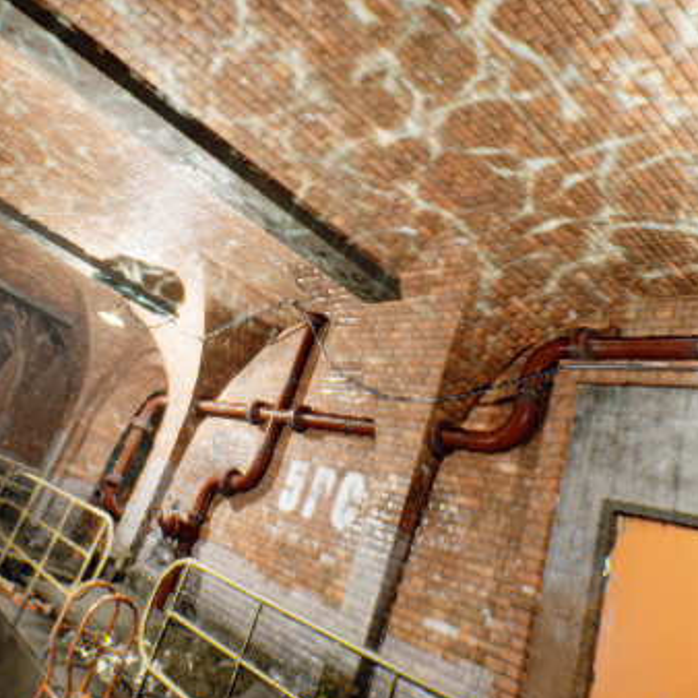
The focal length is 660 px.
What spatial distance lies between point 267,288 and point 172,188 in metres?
2.46

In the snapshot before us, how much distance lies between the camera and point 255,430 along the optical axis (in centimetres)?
978

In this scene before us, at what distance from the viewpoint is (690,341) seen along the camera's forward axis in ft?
18.8

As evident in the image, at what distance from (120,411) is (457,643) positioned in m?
10.1

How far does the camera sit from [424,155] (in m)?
5.27

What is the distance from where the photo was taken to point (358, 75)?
4.62m

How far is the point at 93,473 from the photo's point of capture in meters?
14.2

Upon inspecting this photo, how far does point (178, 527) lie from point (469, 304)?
5.23 meters

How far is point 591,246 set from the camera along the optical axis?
5859 mm

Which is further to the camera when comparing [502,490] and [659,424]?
[502,490]

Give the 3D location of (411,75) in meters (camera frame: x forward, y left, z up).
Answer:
(4.50, -0.45, 1.95)

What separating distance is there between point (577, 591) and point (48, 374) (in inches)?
623

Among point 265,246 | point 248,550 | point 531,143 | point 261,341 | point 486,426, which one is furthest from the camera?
point 261,341

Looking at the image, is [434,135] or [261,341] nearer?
[434,135]

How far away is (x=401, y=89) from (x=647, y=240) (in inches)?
94.2

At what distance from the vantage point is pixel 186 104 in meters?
5.16

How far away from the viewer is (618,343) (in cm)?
617

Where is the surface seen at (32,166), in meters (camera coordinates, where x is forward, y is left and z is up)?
(7.97, 4.15, 2.38)

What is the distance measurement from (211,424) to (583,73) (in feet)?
26.6

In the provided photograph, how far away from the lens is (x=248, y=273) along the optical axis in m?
9.15

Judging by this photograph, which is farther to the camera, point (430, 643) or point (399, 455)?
point (399, 455)

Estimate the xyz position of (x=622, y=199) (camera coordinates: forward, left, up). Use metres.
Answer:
(5.13, -2.05, 1.17)

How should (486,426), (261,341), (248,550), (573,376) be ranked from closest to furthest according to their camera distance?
(573,376), (486,426), (248,550), (261,341)
